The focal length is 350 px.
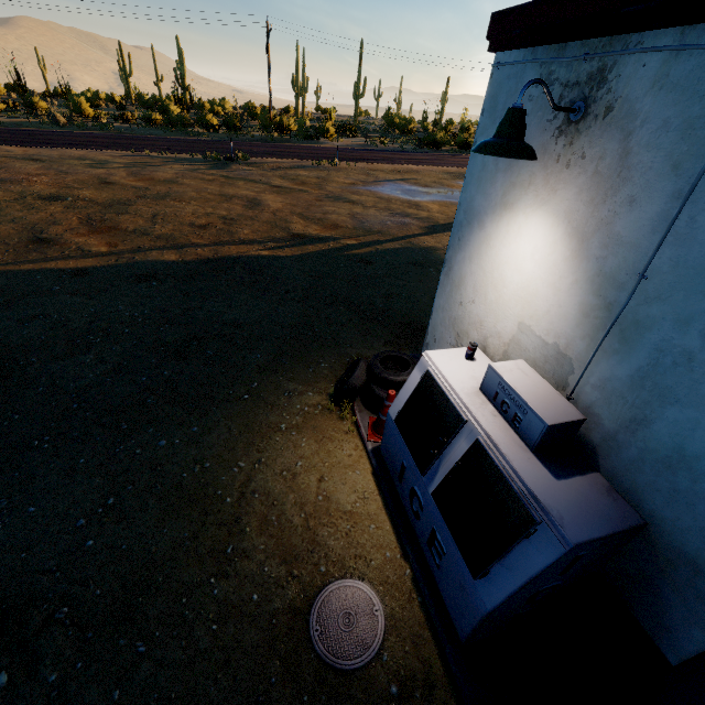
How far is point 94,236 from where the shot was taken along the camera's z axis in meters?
10.4

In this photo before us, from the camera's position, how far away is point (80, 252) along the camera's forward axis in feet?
30.6

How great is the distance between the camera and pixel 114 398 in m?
5.18

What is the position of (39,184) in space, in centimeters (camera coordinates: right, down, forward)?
(-1259, -675, 1416)

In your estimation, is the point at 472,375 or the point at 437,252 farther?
the point at 437,252

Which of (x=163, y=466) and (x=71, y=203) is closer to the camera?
(x=163, y=466)

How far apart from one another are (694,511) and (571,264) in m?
1.71

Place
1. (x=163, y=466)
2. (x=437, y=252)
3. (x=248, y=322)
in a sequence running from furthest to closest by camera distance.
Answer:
(x=437, y=252)
(x=248, y=322)
(x=163, y=466)

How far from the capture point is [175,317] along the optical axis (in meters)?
7.02

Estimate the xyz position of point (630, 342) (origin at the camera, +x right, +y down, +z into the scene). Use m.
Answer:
(1.79, -0.07, 2.27)

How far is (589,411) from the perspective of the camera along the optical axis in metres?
2.59

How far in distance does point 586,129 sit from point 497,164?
0.92m

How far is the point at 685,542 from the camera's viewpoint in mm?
2066

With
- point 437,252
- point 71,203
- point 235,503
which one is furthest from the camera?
point 71,203

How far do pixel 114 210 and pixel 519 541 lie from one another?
592 inches

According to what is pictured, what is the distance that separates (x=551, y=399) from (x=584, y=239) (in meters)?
1.18

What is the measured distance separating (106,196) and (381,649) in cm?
1680

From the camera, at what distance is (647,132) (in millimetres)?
2076

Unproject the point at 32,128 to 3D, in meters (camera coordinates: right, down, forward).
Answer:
(-23.90, -16.74, 26.33)

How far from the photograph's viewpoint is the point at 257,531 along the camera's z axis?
12.0ft

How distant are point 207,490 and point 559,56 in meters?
5.10

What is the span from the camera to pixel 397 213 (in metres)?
14.8
